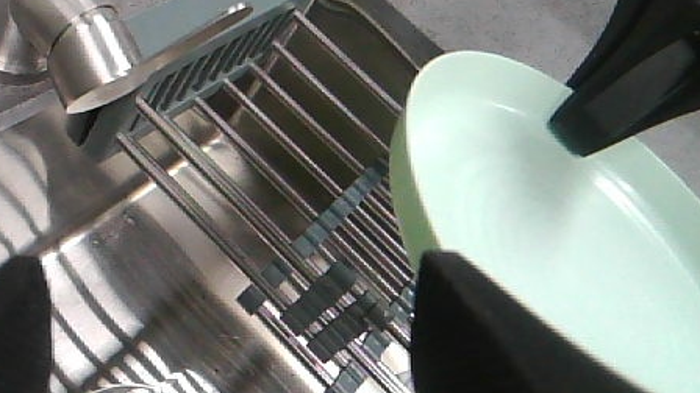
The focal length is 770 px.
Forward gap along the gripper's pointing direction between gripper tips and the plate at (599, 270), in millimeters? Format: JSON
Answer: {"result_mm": 167}
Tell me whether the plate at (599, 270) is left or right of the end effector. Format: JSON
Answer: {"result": "right"}
